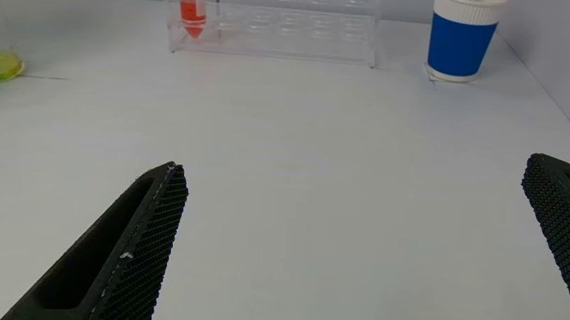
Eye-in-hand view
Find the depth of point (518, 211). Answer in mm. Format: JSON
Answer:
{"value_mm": 323}
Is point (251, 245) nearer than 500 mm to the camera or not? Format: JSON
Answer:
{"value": true}
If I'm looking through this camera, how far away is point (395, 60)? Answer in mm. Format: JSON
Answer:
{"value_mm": 545}
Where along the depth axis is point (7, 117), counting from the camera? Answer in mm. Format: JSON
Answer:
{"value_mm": 407}
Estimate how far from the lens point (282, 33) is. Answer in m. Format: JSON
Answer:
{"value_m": 0.552}
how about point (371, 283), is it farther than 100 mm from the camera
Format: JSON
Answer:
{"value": true}
